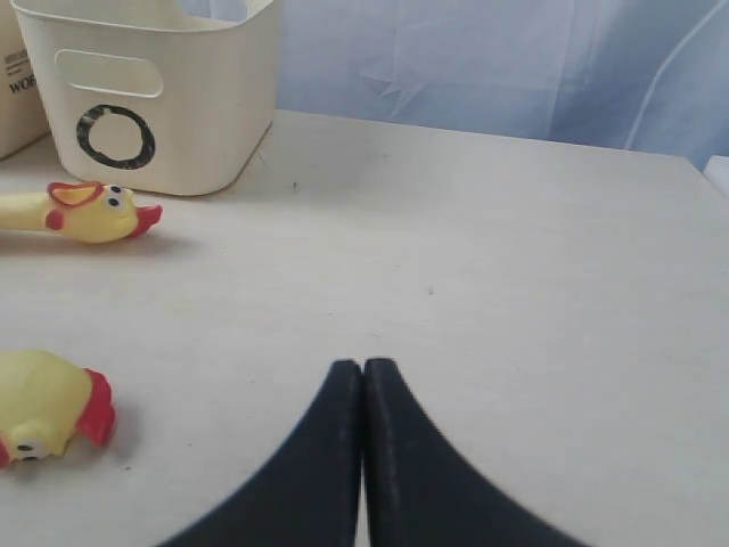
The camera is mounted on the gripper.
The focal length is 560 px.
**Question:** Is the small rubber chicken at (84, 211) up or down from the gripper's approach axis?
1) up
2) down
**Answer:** 2) down

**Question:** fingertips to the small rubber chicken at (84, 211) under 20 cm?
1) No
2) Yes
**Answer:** 1) No

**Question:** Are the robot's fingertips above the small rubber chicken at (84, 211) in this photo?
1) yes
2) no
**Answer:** 2) no

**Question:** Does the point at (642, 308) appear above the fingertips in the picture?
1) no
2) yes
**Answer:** 2) yes

